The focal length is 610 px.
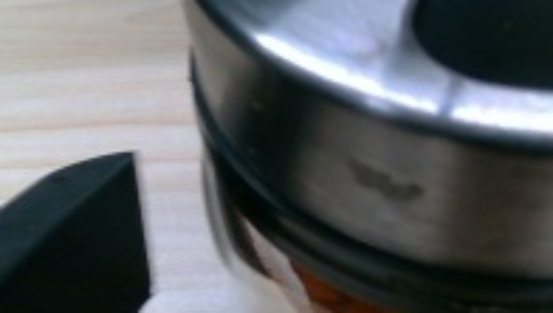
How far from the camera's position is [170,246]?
6.72 inches

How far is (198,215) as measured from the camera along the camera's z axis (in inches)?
6.97

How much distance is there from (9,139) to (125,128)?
3.4 cm

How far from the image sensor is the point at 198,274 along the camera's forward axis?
0.539 feet

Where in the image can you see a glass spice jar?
(492, 156)

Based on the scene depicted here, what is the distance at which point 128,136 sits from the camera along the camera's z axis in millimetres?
199

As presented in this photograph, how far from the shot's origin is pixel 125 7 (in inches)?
9.65

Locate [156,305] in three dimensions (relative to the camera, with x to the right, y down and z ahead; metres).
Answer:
(-0.029, 0.037, 0.160)

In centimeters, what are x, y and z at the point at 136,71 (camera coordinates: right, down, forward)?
(-4.7, -2.9, 22.0)

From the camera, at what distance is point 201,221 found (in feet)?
0.576

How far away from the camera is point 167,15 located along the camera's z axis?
24.0 centimetres

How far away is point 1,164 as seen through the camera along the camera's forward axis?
195 mm
